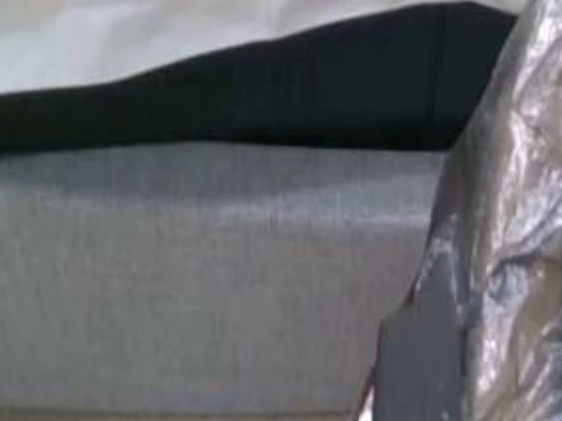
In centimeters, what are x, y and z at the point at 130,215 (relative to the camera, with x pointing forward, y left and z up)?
(41.3, 8.7, -0.3)

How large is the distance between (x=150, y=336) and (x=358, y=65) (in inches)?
8.75

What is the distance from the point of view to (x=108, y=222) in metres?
0.418

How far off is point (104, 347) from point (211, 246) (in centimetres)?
12.0

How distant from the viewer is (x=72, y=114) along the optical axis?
386 mm

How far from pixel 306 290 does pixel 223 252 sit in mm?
57

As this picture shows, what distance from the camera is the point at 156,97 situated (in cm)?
37.1

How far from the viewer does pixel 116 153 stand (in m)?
0.409

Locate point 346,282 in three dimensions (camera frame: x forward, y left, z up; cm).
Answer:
(43.4, -4.4, -3.6)

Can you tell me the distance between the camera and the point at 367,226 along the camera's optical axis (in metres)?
0.406

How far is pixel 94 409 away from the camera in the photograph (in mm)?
531

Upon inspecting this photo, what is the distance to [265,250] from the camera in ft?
1.363

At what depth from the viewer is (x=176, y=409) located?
51.8 centimetres

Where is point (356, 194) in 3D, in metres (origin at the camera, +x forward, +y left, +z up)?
(0.399, -0.047, 0.007)

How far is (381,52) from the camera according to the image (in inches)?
12.99

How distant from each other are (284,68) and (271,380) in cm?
20.8
